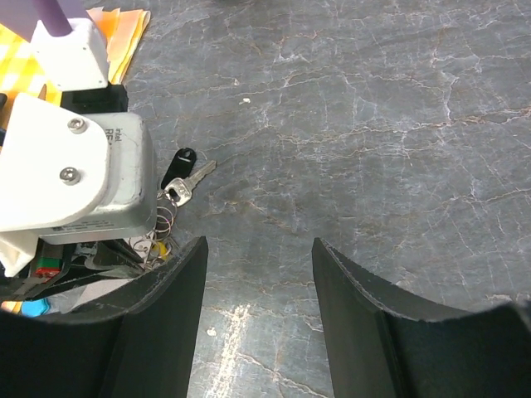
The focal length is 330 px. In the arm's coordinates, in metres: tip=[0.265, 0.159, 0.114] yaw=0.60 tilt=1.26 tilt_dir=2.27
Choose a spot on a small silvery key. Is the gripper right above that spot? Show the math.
Small silvery key: at (179, 186)
Going straight down, the gripper lands at: (299, 276)
Error right in the picture ≈ -0.102 m
Error up in the picture ≈ 0.082 m
Picture right, in the arm's axes = (cos(yaw), sin(yaw)) = (cos(0.60), sin(0.60)) = (0.825, 0.565)
Picture up, in the arm's axes = (-sin(yaw), cos(yaw)) = (-0.565, 0.825)
Move = error right × picture right + error up × picture up = -0.102 × (0.825, 0.565) + 0.082 × (-0.565, 0.825) = (-0.130, 0.010) m
Target = tip + move = (0.265, 0.159) + (-0.130, 0.010) = (0.135, 0.169) m
Distance to move = √((-0.130)² + 0.010²) = 0.130 m
Lined up (within 0.02 m)? 0.130 ≥ 0.02, so no
